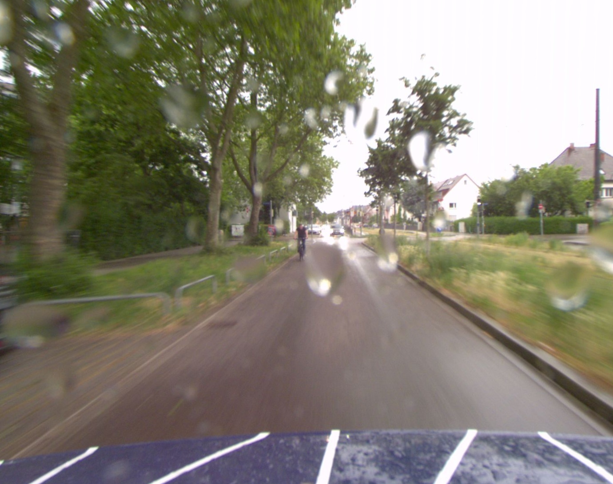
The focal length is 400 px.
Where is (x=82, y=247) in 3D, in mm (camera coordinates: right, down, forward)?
(-8096, 153, 15484)

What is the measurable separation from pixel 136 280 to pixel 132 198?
9.10 metres

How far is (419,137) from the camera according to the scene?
11899mm

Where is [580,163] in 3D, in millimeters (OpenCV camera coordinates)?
(38996, -11088, 54100)

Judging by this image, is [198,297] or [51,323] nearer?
[51,323]

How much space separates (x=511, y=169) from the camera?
4714 centimetres

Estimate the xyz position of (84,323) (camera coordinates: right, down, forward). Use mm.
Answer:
(-3685, 1349, 7136)

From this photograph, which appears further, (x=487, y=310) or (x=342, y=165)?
(x=342, y=165)

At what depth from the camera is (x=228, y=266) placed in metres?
15.5

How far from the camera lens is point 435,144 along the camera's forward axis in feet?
39.2

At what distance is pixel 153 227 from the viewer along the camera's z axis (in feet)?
68.4

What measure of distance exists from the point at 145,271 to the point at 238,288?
4717 mm

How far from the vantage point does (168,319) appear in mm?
7058

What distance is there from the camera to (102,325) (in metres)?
6.93

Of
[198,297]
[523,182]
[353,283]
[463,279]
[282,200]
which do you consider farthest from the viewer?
[282,200]

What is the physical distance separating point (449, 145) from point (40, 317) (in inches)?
483

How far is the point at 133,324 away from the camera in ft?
22.9

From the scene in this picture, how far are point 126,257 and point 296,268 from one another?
7755 mm

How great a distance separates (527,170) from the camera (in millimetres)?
44296

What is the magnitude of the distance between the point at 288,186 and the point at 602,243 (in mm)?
30715

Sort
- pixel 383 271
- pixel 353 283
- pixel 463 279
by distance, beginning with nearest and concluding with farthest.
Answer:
pixel 463 279
pixel 353 283
pixel 383 271

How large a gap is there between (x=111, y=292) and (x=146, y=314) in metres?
1.76

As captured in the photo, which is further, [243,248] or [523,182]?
[523,182]
